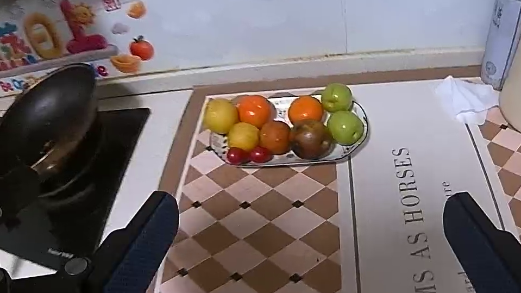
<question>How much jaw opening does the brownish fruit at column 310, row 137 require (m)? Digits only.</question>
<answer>0.066</answer>
